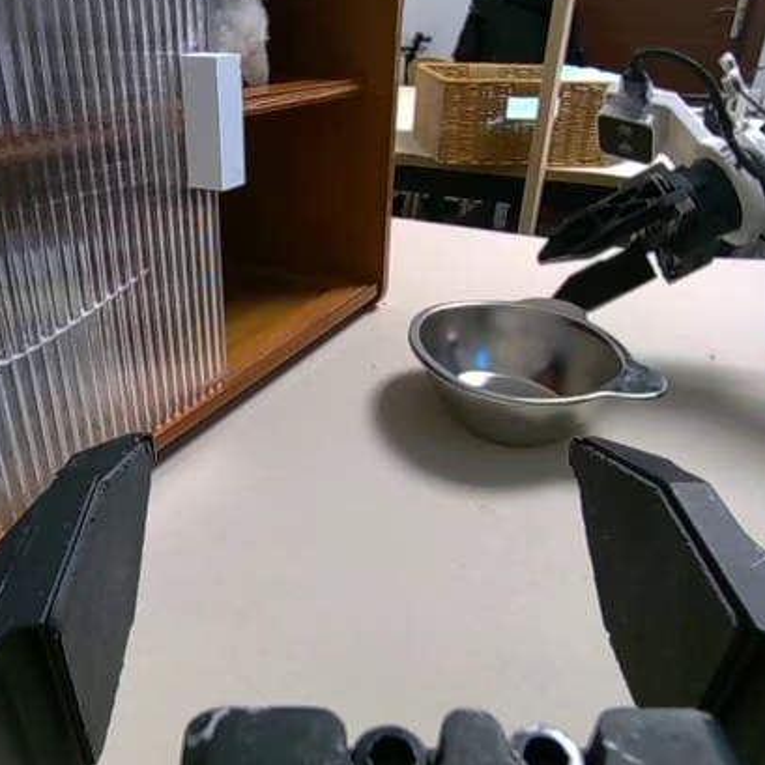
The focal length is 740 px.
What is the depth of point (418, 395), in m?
0.443
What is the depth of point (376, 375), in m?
0.471
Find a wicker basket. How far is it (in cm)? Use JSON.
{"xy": [462, 129], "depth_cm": 113.6}
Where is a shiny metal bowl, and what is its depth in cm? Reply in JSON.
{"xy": [522, 373], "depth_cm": 45.5}
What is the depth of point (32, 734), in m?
0.072
